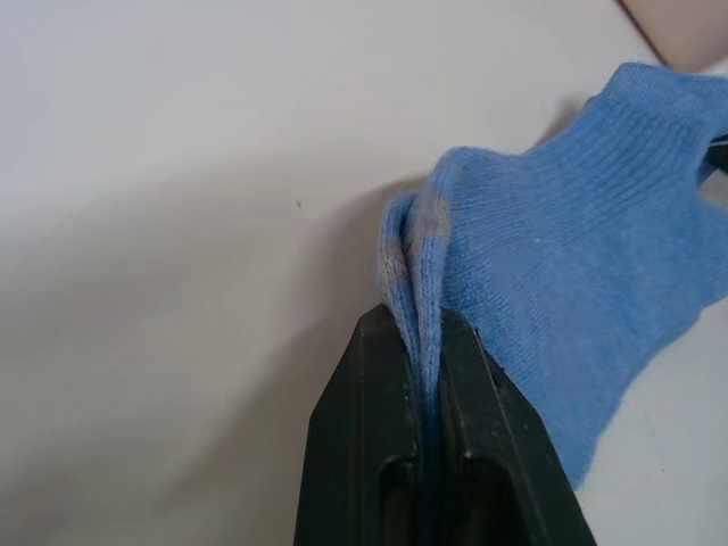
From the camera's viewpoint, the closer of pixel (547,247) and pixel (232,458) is pixel (232,458).
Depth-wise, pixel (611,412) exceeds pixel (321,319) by 3.1 centimeters.
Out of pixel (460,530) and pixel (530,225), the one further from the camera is pixel (530,225).
